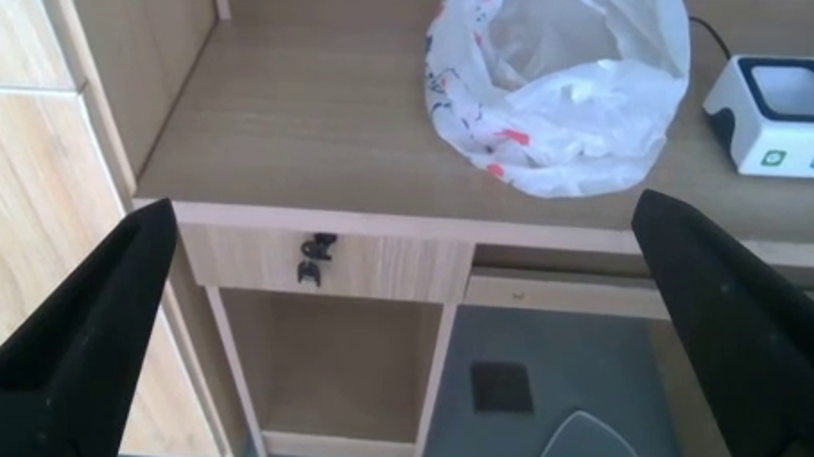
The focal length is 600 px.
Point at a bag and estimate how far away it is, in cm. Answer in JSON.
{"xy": [556, 76], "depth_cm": 45.7}
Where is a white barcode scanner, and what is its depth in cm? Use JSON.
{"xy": [780, 112], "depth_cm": 55.4}
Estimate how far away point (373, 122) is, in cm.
61.8
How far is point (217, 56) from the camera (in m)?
0.692
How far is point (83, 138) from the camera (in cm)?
50.0
